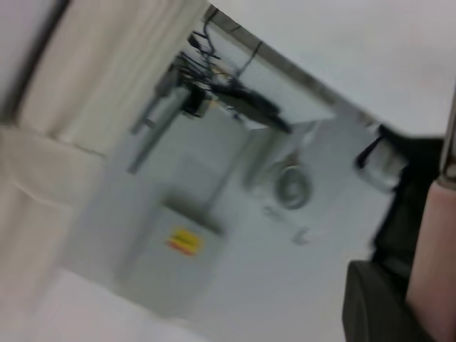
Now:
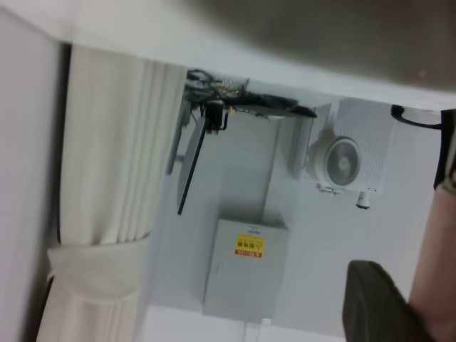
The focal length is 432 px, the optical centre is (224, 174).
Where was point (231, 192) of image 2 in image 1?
[184, 184]
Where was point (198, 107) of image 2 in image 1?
[182, 85]
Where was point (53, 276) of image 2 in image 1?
out of view
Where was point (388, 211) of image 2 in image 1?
[321, 252]
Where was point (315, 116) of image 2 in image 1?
[289, 133]
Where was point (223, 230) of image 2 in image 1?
[164, 217]
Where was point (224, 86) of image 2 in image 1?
[219, 66]
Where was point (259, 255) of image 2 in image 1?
[190, 253]
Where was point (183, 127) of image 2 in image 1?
[161, 98]
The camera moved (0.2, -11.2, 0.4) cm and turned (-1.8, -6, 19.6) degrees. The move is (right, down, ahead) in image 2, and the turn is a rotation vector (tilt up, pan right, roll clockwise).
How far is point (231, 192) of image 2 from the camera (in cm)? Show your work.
In image 1: (184, 184)
Lens distortion: small
With the camera's turn undone = (184, 184) rotated by (1.8, 6, -19.6) degrees = (232, 176)
Disparity in y = 176 - 192 = -16 px
Pixels from centre = 176 - 174 = 2 px
Depth = (focal length * move down - pixels from centre * move ahead) / disparity = (432 * (-11.2) - 2 * 0.4) / (-16) = (-4838.4 - 0.8) / (-16) = -4839.2 / (-16) = 302.4 cm
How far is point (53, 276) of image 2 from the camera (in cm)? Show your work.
In image 1: out of view, so can't triangulate
Estimated depth ~ 73.5 cm
